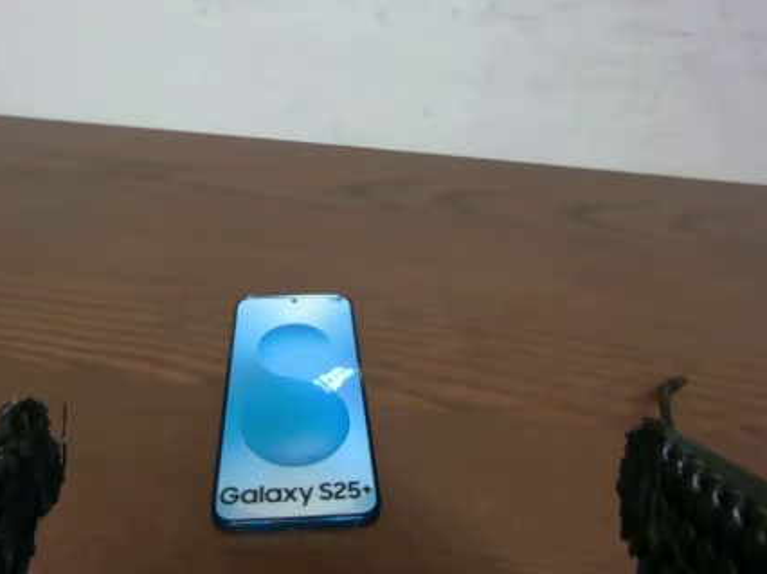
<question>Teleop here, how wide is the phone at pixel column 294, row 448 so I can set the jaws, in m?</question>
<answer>0.075</answer>
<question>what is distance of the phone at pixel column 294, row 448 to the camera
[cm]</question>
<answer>28.4</answer>
